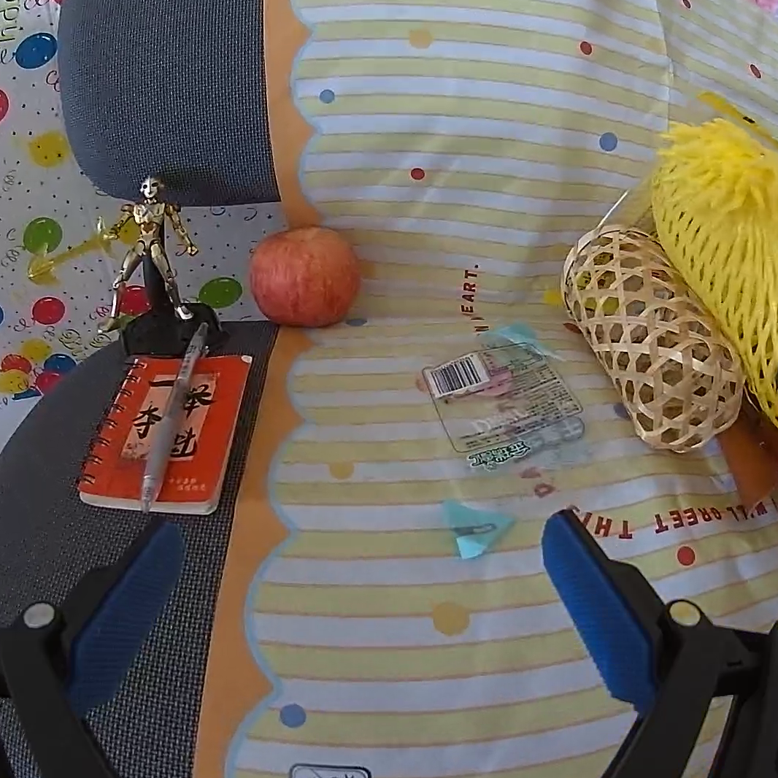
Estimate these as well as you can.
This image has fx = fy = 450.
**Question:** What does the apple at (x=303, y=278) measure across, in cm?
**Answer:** 7.5 centimetres.

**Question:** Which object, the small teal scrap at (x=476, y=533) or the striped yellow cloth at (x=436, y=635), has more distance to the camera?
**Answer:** The small teal scrap.

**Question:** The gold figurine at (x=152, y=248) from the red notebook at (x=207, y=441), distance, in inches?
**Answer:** 5.6 inches.

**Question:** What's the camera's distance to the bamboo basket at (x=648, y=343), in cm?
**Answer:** 19.2 centimetres.

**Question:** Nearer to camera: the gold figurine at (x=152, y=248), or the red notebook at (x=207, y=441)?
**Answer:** The red notebook.

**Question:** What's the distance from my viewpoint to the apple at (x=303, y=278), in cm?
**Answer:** 27.6 centimetres.

